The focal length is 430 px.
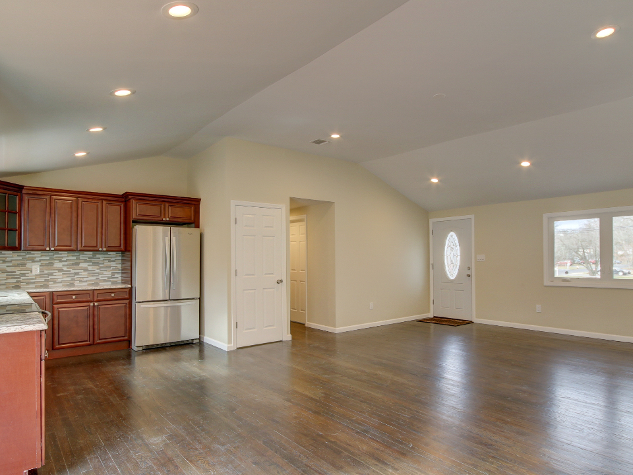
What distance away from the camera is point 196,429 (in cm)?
309

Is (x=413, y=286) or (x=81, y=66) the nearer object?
(x=81, y=66)

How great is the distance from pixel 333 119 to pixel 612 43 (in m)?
2.69

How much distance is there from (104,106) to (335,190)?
3907mm

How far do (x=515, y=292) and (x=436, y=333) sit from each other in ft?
5.41

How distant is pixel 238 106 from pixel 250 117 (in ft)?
1.22

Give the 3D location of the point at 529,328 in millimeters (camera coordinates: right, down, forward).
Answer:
(3467, 1483, 6824)

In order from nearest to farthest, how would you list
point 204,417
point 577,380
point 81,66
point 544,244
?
1. point 81,66
2. point 204,417
3. point 577,380
4. point 544,244

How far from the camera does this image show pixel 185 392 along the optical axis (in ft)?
12.8

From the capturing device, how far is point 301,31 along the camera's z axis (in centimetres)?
280

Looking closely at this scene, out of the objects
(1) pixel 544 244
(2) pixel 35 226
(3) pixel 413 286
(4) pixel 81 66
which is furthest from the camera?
(3) pixel 413 286

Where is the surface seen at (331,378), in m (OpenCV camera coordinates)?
(0.15, 1.41, 4.29)

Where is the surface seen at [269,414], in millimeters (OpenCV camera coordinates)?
(-360, 1372, 3353)

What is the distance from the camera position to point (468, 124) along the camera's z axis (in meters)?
5.01

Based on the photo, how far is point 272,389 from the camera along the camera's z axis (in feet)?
13.0

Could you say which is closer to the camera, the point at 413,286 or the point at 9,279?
the point at 9,279

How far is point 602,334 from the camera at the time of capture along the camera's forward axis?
19.8 ft

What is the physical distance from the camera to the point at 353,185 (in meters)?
7.13

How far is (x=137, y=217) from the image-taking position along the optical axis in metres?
5.85

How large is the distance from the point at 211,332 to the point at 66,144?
9.53ft

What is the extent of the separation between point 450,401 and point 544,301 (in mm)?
4041

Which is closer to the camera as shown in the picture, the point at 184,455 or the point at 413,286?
the point at 184,455

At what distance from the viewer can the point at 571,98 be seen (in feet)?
13.5
